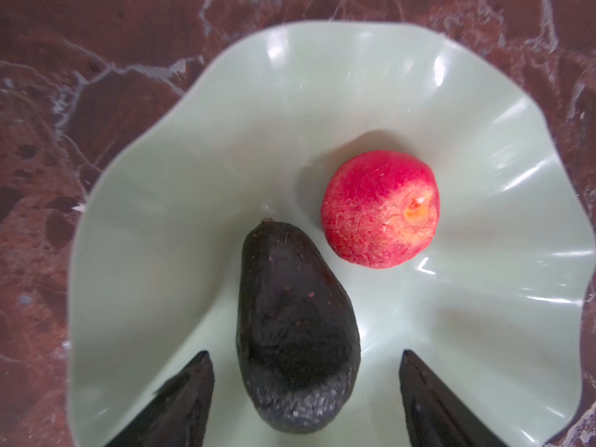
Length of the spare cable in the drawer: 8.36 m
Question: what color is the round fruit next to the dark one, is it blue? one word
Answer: Red

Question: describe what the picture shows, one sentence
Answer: A dark avocado and a small red apple-like fruit sit in a pale wavy-edged bowl, with two dark gripper fingers at the bottom of the view.

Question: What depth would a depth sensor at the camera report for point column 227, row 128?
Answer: 93 mm

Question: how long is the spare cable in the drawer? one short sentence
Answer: The spare cable is 8.36 m long.

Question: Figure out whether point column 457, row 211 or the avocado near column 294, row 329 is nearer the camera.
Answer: The avocado near column 294, row 329

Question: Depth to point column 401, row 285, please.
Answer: 167 mm

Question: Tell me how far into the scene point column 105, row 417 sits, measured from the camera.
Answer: 90 mm

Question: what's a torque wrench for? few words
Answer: Tightening bolts to a set torque

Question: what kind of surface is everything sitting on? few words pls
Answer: Dark reddish-brown marbled surface

